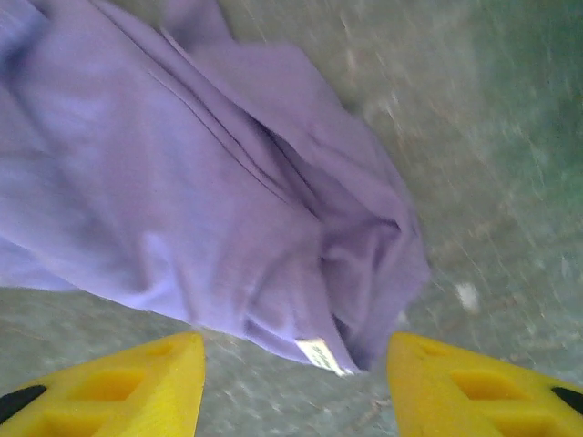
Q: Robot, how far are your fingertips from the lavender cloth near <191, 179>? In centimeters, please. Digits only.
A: 11.5
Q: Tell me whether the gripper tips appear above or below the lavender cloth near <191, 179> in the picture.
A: below
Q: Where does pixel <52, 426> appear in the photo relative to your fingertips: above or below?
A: below
